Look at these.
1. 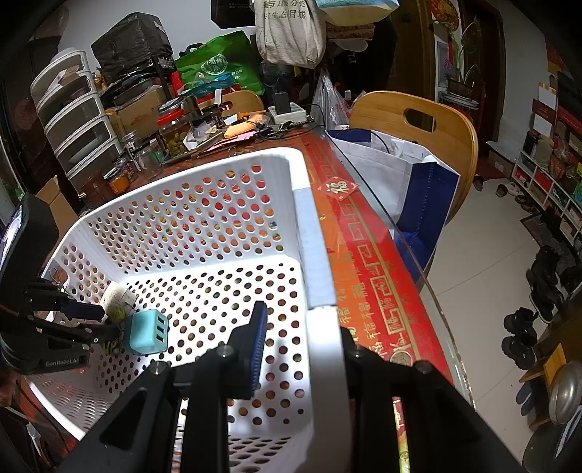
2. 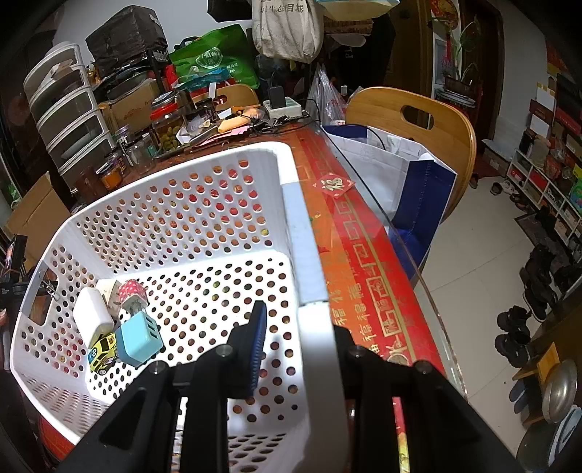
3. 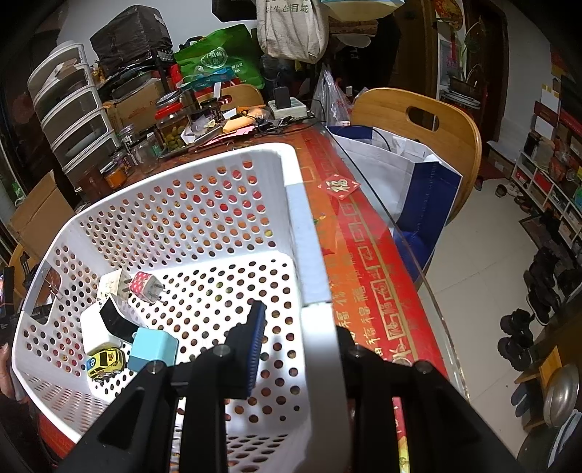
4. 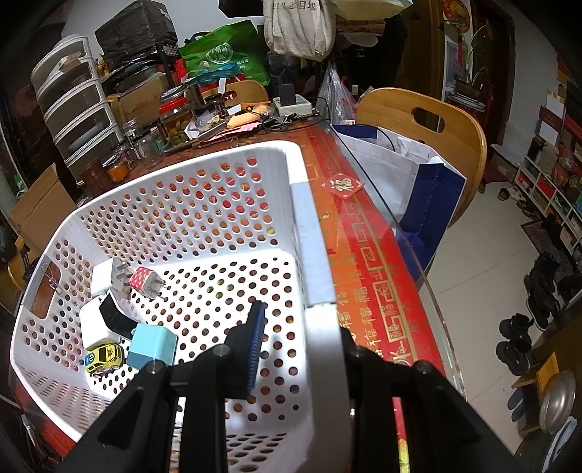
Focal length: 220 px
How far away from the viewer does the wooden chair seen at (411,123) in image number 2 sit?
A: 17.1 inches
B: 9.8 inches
A
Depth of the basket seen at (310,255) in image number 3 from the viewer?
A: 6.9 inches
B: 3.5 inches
B
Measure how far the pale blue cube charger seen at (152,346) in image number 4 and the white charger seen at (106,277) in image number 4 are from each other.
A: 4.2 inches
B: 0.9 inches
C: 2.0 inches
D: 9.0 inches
A
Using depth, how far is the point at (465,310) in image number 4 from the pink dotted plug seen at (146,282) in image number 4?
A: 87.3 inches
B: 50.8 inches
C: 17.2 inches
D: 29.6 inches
B
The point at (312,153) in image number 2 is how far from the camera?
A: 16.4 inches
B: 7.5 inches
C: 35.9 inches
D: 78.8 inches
A
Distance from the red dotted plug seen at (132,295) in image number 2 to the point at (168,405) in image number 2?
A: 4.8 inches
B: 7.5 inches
B
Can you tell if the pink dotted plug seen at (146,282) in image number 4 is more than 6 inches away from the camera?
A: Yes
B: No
A
